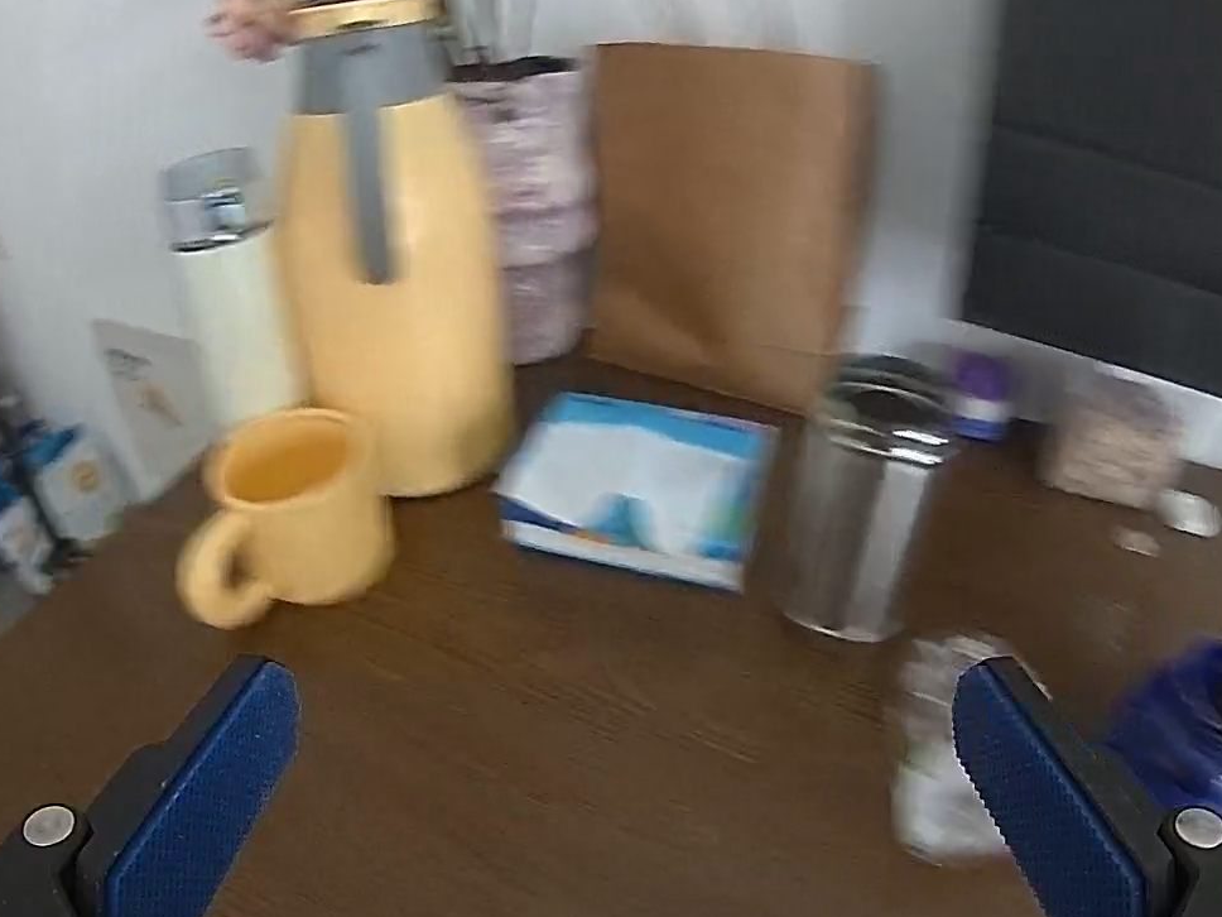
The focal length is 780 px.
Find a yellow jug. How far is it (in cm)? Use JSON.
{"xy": [386, 233], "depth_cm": 37.2}
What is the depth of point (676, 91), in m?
0.512
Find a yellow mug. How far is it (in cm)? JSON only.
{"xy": [296, 528], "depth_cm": 38.3}
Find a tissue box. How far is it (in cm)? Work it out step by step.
Pixel: (617, 483)
Endpoints: (513, 458), (755, 510)
Span in pixels = sqrt((755 - 513)**2 + (510 - 458)**2) = 248 px
Physical span ~ 13.3 cm
Distance from the camera = focal length * physical span / span in pixels = 780 * 13.3 / 248 = 41.8 cm
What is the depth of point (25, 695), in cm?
32.9
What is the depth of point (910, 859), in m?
0.286
